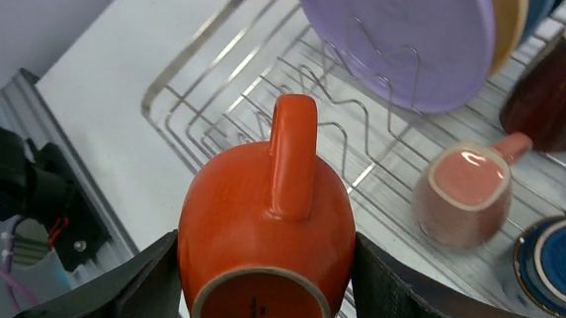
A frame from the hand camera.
Let's figure out how wide the pink cup at x=461, y=201 is. Give it in centimetres.
Approximately 5.5 centimetres.

the depth at the orange cup at x=266, y=249? Give it in centimetres.
Approximately 9.7 centimetres.

please estimate depth for the pink cup at x=461, y=201
Give it in centimetres.
Approximately 23.6 centimetres.

